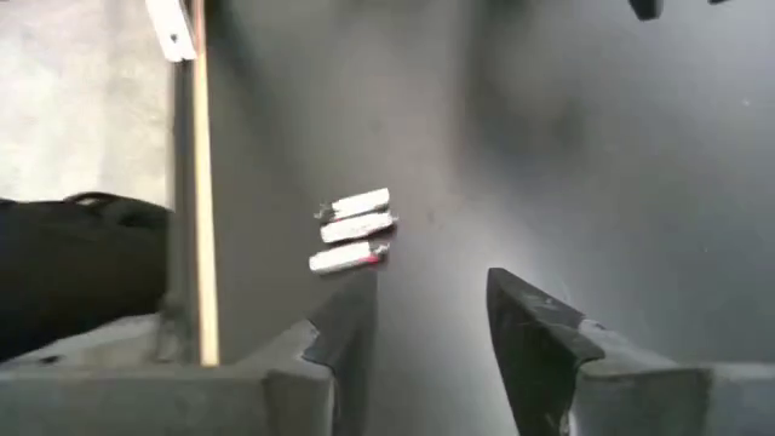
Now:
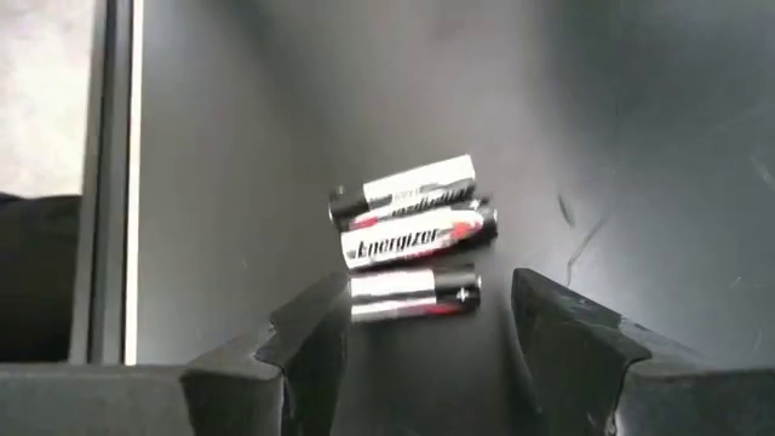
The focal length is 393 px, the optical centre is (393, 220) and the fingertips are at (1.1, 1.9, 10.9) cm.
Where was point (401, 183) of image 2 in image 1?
[354, 200]
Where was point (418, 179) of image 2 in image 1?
[362, 199]
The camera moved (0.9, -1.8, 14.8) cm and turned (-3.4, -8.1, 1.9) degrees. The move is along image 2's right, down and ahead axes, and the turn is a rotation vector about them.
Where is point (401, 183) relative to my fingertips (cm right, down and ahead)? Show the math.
Same point in image 1: (354, 200)
Lens distortion: small
With the camera's turn undone = (354, 200) rotated by (3.4, 8.1, -1.9) degrees = (409, 177)
Disparity in x = 409 − 401 = 8 px, too small to triangulate
Depth by eye ≈ 13.0 cm
Right of the camera = (x − centre x) × depth ÷ focal length = (401 − 393) × 13.0 ÷ 393 = 0.3 cm
Down from the camera = (y − centre y) × depth ÷ focal length = (183 − 220) × 13.0 ÷ 393 = -1.2 cm
From the fingertips = (right, down, depth) − fingertips = (0.3, -1.2, 13.0) − (1.1, 1.9, 10.9) = (-0.8, -3.1, 2.1) cm
Between the fingers? no
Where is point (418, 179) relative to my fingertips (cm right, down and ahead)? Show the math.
Same point in image 1: (362, 199)
Lens distortion: small
With the camera's turn undone = (362, 199) rotated by (3.4, 8.1, -1.9) degrees = (417, 176)
Disparity in y = 176 − 179 = -3 px, too small to triangulate
Depth by eye ≈ 13.0 cm
Right of the camera = (x − centre x) × depth ÷ focal length = (418 − 393) × 13.0 ÷ 393 = 0.8 cm
Down from the camera = (y − centre y) × depth ÷ focal length = (179 − 220) × 13.0 ÷ 393 = -1.4 cm
From the fingertips = (right, down, depth) − fingertips = (0.8, -1.4, 13.0) − (1.1, 1.9, 10.9) = (-0.3, -3.3, 2.1) cm
Between the fingers? no
